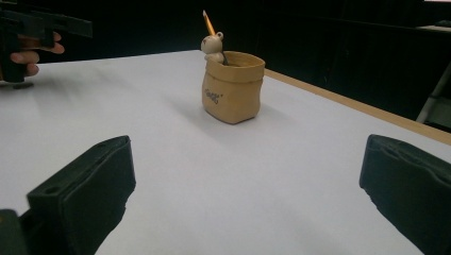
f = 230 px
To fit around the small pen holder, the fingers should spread 0.077m.
